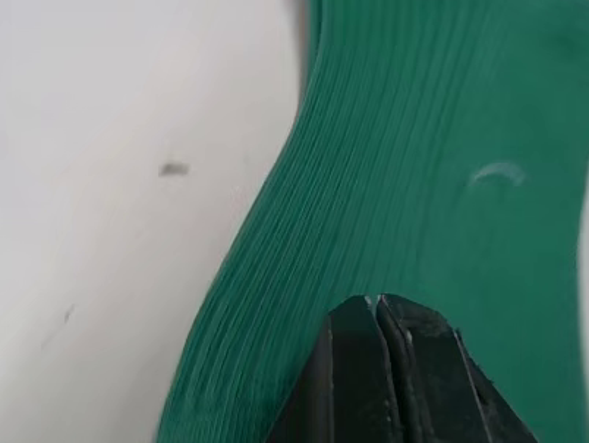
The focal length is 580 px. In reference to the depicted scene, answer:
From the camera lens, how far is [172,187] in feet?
0.513

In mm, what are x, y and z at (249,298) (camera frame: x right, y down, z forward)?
(-8, 14, 103)

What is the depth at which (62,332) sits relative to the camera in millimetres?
130

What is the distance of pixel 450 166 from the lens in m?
0.133

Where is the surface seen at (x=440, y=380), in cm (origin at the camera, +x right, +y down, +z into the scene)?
(1.7, 1.8, 6.5)

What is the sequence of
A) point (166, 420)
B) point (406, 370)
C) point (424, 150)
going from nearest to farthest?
1. point (406, 370)
2. point (166, 420)
3. point (424, 150)

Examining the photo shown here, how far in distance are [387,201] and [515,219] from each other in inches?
1.24

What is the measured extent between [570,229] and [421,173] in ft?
0.127

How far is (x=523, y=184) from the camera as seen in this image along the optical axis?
5.38 inches

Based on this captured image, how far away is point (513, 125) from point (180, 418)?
106 mm

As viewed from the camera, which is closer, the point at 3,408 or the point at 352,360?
the point at 352,360

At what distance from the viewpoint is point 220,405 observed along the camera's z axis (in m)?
0.090

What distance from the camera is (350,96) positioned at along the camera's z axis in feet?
0.449

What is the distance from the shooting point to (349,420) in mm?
61

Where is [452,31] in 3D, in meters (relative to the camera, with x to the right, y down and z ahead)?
(0.041, -0.049, 0.150)

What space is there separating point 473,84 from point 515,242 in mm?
44

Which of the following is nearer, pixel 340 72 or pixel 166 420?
pixel 166 420

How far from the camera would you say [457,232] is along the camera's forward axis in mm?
125

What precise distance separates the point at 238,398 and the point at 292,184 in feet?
0.155

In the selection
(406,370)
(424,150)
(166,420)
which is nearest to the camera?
(406,370)

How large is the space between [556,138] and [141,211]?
0.355ft

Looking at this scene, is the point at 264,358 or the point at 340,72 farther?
the point at 340,72

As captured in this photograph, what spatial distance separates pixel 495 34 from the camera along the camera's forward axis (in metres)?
0.154
